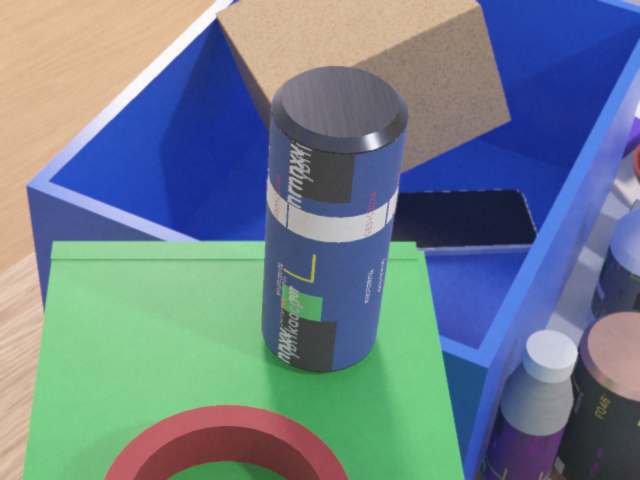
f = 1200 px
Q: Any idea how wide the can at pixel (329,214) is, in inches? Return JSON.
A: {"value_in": 2.0}
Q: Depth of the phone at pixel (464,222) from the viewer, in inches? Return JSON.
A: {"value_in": 38.1}
